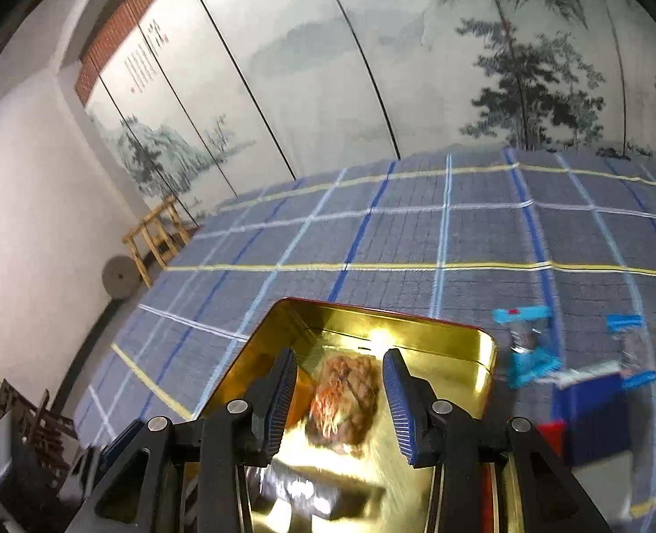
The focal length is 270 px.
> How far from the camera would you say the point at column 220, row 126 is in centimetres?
114.5
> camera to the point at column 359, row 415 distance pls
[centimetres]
16.1
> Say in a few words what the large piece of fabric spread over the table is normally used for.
Covering a table
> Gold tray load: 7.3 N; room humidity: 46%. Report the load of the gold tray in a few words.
7.3 N
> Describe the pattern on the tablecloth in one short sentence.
It has a plaid pattern of blue, pale and yellow lines on a grey-blue background.
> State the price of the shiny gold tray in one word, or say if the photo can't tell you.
Unknown
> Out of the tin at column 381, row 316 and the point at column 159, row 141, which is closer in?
tin at column 381, row 316
